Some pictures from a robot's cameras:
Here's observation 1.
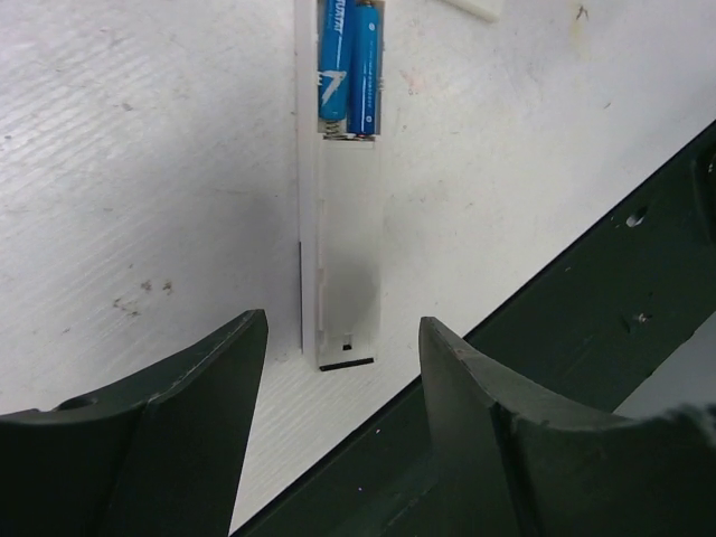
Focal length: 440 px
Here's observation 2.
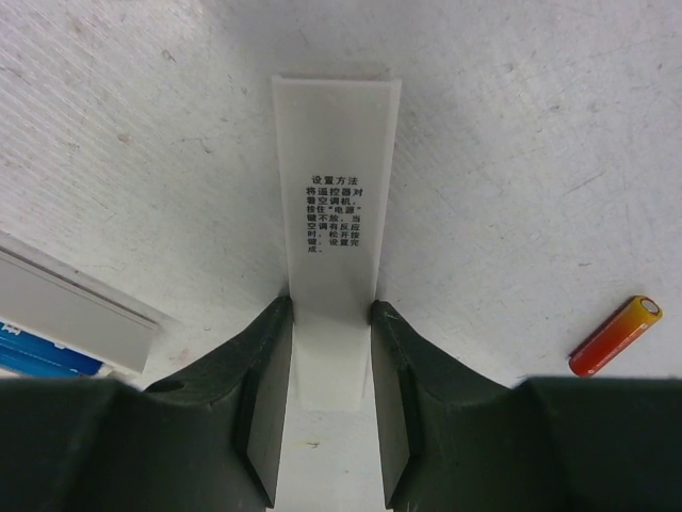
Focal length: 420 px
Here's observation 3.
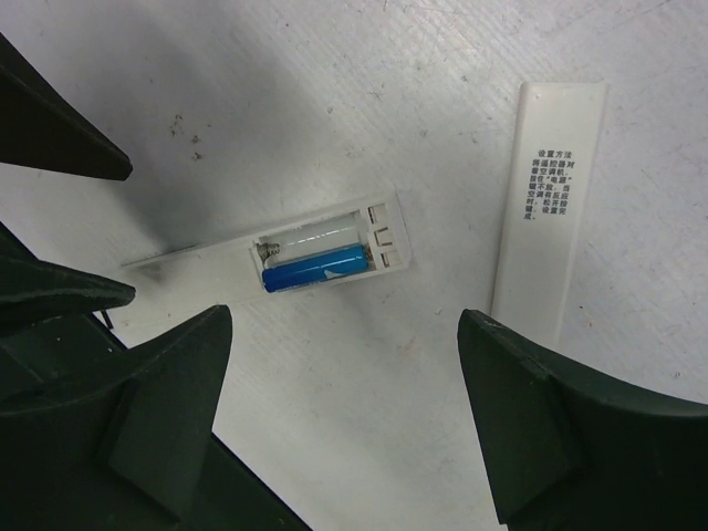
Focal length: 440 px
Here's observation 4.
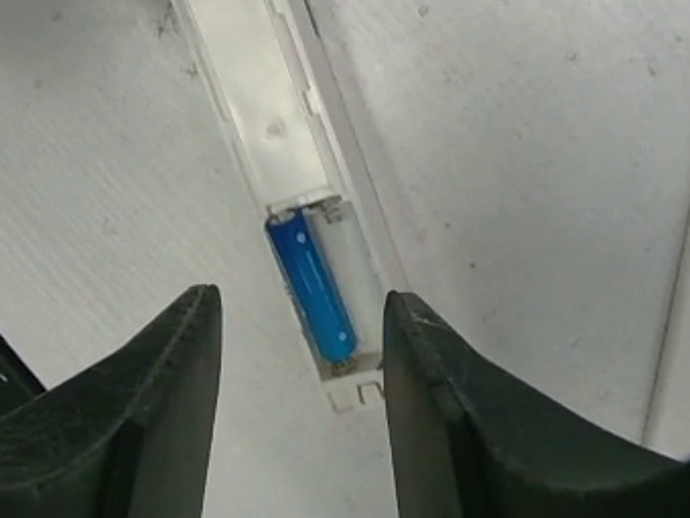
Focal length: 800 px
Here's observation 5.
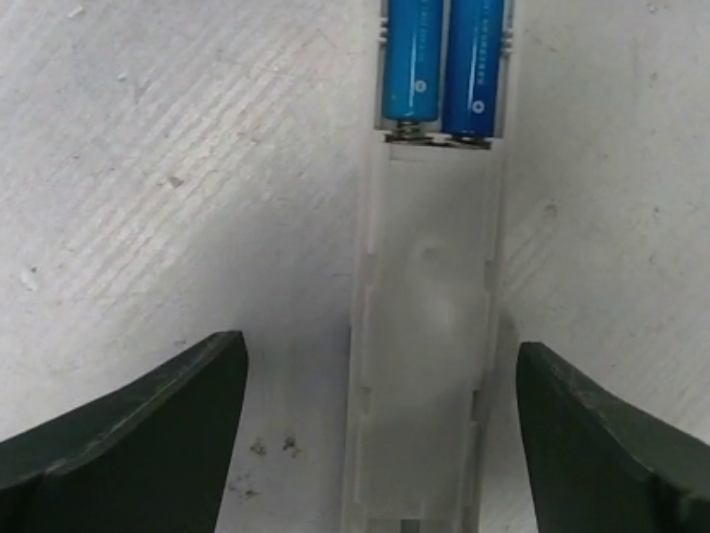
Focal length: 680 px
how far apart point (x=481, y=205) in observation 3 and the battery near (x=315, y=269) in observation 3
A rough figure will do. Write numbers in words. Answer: Seven centimetres
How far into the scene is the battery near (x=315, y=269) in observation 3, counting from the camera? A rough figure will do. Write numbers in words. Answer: Eighteen centimetres
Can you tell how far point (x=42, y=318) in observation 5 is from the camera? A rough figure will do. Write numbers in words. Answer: Fifteen centimetres
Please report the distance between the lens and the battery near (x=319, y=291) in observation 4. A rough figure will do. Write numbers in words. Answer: Twenty-one centimetres
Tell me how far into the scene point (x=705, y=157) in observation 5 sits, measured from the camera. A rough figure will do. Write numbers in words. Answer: Fifteen centimetres
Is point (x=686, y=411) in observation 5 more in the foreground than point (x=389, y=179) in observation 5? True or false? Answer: False
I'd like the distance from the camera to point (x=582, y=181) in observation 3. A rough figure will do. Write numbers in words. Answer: Sixteen centimetres
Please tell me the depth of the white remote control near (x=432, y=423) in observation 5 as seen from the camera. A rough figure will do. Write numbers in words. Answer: Fourteen centimetres
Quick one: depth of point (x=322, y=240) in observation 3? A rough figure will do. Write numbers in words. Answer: Twenty centimetres
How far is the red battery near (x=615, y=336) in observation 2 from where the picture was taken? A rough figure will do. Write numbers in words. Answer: Sixteen centimetres
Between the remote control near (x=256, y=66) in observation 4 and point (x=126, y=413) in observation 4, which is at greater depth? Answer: The remote control near (x=256, y=66) in observation 4
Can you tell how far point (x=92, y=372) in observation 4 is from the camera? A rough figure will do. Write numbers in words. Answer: Ten centimetres
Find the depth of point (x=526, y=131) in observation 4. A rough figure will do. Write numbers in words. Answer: Twenty-one centimetres
